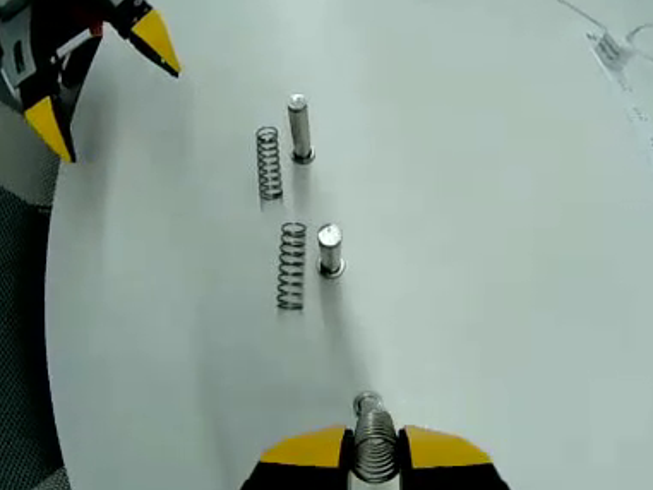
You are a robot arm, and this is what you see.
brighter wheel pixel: not in the image
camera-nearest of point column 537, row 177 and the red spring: not in frame
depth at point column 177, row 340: 0.21m
